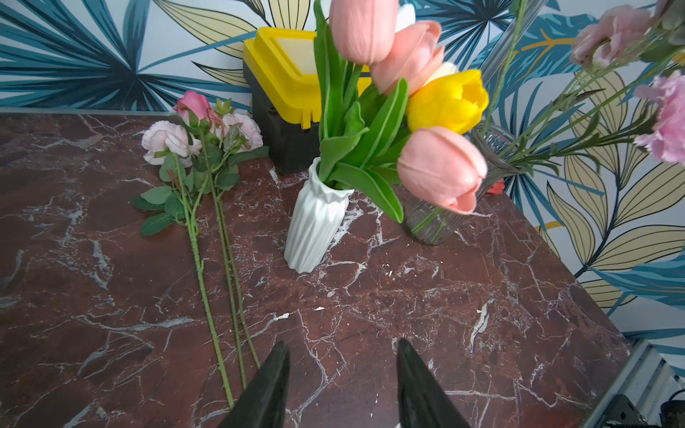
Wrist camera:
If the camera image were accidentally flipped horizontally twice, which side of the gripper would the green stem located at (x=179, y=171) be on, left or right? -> left
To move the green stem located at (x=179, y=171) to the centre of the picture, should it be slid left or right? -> right
